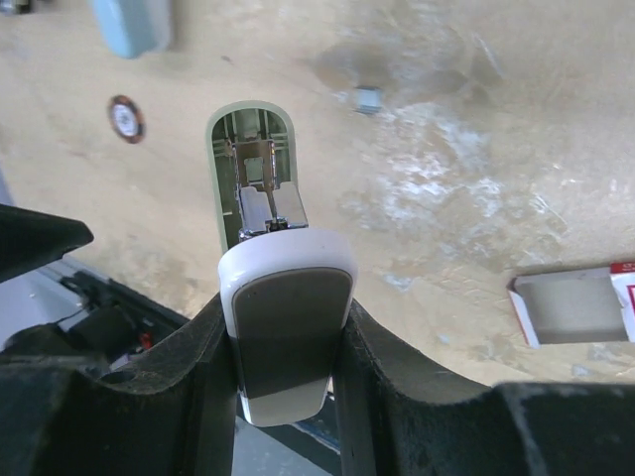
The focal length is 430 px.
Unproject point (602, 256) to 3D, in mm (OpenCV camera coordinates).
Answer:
(135, 9, 211)

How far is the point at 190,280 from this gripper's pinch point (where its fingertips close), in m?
0.29

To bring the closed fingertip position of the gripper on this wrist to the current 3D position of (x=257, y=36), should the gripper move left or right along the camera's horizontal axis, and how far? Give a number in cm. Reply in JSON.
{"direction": "left", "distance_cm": 2.4}

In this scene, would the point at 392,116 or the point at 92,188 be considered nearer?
the point at 392,116

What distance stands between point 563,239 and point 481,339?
0.08 m

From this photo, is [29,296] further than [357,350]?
Yes

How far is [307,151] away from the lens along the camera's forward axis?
0.892 feet

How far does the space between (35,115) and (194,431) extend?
18.65 inches

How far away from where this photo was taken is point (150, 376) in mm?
72

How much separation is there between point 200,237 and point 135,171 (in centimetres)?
8.6

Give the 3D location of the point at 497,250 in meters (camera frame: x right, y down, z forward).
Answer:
(0.096, 0.007, 0.237)

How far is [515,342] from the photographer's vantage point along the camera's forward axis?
0.844 feet

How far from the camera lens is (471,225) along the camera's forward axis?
0.781ft

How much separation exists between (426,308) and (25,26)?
413 mm

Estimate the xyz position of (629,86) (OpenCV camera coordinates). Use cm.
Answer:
(12.3, -6.0, 17.7)

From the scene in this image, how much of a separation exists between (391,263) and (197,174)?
166 millimetres

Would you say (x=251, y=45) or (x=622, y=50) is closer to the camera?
(x=622, y=50)

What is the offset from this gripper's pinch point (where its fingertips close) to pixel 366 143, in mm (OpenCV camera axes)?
(39, -82, 100)

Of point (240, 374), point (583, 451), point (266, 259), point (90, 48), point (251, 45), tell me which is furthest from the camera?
point (90, 48)

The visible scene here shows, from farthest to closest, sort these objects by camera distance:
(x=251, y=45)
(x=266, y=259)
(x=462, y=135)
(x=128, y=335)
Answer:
(x=128, y=335)
(x=251, y=45)
(x=462, y=135)
(x=266, y=259)

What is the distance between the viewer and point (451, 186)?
23.4 centimetres

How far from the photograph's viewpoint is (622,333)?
0.22 m

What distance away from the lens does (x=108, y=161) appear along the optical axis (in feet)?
1.29

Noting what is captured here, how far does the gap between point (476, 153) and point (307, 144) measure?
0.10 meters

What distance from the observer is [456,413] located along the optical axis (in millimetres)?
43

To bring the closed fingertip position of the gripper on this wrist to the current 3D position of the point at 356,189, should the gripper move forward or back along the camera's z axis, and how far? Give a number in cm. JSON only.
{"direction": "forward", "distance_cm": 11.9}

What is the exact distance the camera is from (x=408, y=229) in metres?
0.26
